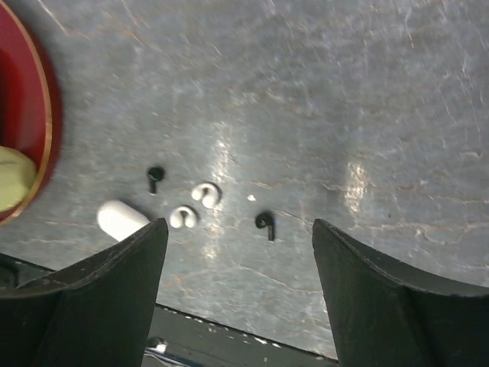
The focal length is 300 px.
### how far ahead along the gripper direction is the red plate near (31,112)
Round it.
Around 22 cm to go.

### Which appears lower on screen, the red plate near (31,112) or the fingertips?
The fingertips are lower in the shot.

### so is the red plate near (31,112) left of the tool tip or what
yes

